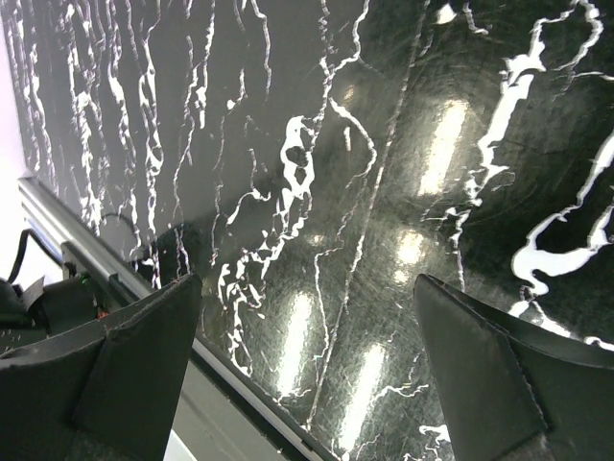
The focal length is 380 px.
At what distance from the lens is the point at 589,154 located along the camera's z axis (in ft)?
0.404

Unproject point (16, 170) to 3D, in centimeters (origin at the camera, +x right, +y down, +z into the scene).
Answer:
(-48.2, -10.5, 60.8)

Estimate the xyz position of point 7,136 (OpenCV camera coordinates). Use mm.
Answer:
(-472, -152, 578)

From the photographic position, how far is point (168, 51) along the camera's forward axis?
26.4 centimetres

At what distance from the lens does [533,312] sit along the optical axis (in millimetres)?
146

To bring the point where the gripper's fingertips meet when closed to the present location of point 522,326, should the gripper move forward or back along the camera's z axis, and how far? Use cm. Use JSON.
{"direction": "back", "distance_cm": 5.8}

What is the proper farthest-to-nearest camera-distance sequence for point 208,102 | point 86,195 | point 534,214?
point 86,195, point 208,102, point 534,214

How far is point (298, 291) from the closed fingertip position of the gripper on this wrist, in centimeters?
8.4

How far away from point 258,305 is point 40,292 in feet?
0.994

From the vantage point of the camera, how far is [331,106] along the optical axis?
0.185 m

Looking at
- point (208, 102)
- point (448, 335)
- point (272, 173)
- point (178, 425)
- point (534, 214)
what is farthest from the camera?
point (178, 425)

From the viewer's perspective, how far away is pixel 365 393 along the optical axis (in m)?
0.215

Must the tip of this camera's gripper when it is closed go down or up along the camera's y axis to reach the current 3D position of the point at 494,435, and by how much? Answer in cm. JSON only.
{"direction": "down", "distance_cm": 2.7}

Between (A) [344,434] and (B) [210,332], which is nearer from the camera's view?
(A) [344,434]

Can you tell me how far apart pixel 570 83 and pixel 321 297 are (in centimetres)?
15.3

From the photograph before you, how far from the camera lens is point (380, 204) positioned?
18.0 cm

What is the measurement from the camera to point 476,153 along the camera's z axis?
14.6 centimetres

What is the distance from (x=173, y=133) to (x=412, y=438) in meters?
0.258

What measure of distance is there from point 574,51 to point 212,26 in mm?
193

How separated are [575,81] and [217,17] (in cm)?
19.3

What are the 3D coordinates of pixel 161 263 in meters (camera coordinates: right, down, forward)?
(-0.138, 0.027, 0.346)

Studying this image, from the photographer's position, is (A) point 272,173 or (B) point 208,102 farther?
(B) point 208,102

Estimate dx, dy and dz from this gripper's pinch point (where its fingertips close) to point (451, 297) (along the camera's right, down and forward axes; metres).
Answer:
(0.045, 0.000, -0.034)

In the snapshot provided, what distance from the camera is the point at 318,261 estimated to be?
21.5 centimetres

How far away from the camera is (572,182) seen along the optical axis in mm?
128

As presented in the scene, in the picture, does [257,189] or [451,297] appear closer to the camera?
[451,297]

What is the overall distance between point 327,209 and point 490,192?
8.3 cm
